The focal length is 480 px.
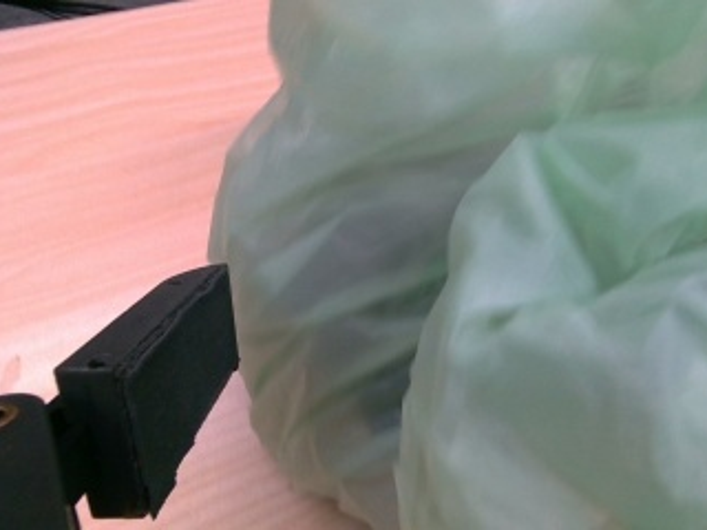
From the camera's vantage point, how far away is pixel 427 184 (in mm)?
118

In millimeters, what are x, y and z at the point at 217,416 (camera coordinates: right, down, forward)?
(-51, 58, 187)

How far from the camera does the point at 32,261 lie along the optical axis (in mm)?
220

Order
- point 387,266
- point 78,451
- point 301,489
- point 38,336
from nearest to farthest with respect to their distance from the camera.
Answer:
point 78,451, point 387,266, point 301,489, point 38,336

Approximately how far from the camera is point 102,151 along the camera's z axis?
25.4 centimetres

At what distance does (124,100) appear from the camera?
0.273 meters

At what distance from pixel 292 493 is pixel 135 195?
15.7 cm

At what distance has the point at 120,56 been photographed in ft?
0.959

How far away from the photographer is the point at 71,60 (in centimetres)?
28.9

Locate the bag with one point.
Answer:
(544, 274)

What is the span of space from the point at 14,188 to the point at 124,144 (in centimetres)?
5.3

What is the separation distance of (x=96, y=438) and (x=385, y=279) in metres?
0.069

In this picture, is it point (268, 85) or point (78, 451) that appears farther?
point (268, 85)

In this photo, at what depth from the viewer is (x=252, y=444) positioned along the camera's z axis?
0.182m

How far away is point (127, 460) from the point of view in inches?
2.54

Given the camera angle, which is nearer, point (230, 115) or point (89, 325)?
point (89, 325)

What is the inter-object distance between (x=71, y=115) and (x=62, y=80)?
3.1 cm

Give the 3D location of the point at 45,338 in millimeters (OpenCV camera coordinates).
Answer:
(-122, 30, 201)
